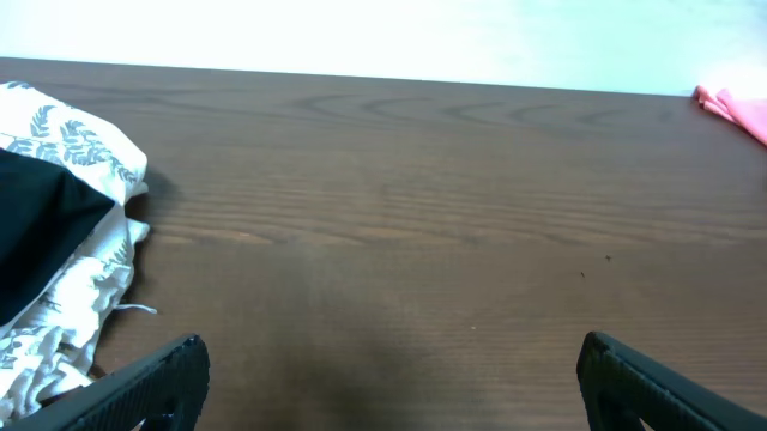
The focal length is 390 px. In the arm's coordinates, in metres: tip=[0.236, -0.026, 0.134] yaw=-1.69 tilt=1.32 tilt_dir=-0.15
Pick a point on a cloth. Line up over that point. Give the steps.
Cloth: at (54, 133)
Spot straight below the gripper: below the picture
Error right in the picture ≈ -0.203 m
Error up in the picture ≈ 0.165 m
Picture right, in the arm's axes = (cos(yaw), sin(yaw)) = (cos(-1.69), sin(-1.69)) = (-0.119, -0.993)
Picture up, in the arm's axes = (-sin(yaw), cos(yaw)) = (0.993, -0.119)
Move = error right × picture right + error up × picture up = -0.203 × (-0.119, -0.993) + 0.165 × (0.993, -0.119) = (0.188, 0.182) m
New position = tip + move = (0.236, -0.026) + (0.188, 0.182) = (0.424, 0.156) m
Length of the move = √(0.188² + 0.182²) = 0.262 m
Already lined up (within 0.02 m)? 0.262 ≥ 0.02, so no
